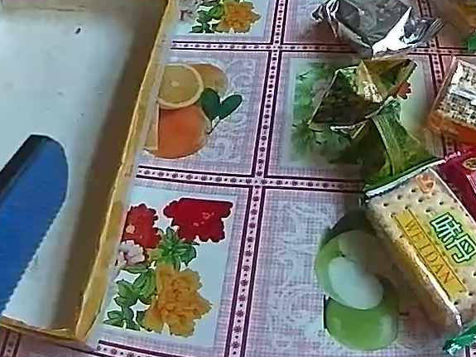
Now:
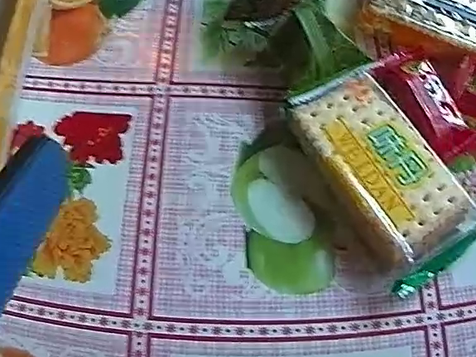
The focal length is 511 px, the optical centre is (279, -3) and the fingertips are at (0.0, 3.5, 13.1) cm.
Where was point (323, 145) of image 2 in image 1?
[393, 230]
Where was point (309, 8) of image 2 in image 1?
[384, 114]
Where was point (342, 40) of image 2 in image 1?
[412, 142]
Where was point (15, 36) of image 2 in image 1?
[132, 134]
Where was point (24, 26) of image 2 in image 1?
[139, 125]
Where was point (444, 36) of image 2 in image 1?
out of view
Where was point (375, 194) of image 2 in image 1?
[433, 270]
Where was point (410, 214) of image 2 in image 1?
[461, 287]
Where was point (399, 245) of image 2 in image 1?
[450, 312]
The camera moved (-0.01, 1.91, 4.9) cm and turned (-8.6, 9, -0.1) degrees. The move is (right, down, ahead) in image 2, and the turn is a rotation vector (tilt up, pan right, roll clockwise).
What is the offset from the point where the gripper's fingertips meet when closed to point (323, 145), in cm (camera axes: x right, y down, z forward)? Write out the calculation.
Same point in image 1: (393, 230)
Lens distortion: too large to triangulate
Estimated depth: about 21.9 cm
Right of the camera: about 1.9 cm
Down from the camera: about 6.5 cm
Offset = (right, down, depth) - fingertips = (1.9, 6.5, 21.9) - (0.0, 3.5, 13.1) = (1.9, 3.0, 8.8) cm
Between the fingers? no
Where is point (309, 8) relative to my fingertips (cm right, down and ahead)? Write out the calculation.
Same point in image 1: (384, 114)
Lens distortion: too large to triangulate
Estimated depth: about 25.5 cm
Right of the camera = (x - centre x) * depth / focal length = (309 - 279) * 25.5 / 511 = 1.5 cm
Down from the camera = (y - centre y) * depth / focal length = (8 - (-3)) * 25.5 / 511 = 0.5 cm
Offset = (right, down, depth) - fingertips = (1.5, 0.5, 25.5) - (0.0, 3.5, 13.1) = (1.5, -3.0, 12.4) cm
Between the fingers? no
